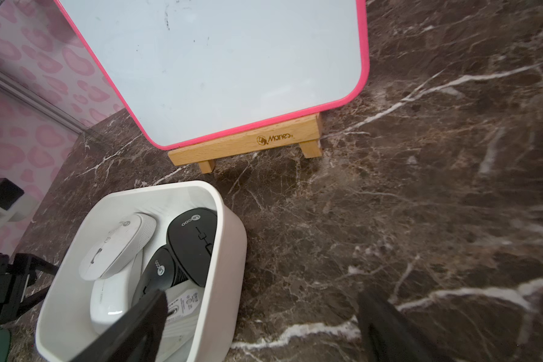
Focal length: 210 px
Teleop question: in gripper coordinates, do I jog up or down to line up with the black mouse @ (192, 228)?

down

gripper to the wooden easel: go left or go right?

right

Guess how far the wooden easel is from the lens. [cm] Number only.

18.7

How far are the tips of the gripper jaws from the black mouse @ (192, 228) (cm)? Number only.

13.7

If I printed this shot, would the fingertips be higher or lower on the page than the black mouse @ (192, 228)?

lower

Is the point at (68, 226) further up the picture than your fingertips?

yes

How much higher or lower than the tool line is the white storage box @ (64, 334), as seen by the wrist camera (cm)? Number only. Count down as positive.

14.6

